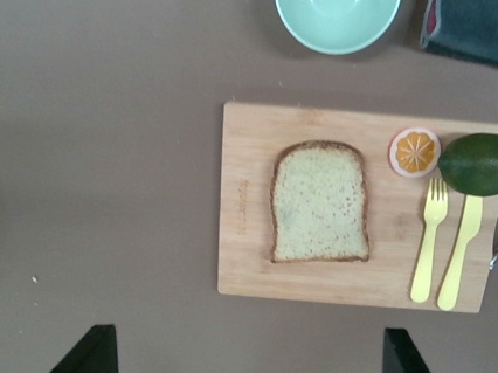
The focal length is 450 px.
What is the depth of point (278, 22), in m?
0.485
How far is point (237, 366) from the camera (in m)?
0.611
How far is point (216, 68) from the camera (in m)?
0.500
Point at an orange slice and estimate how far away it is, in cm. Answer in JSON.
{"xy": [415, 147], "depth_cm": 50.1}
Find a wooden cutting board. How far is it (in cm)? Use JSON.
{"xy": [260, 131], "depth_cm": 50.5}
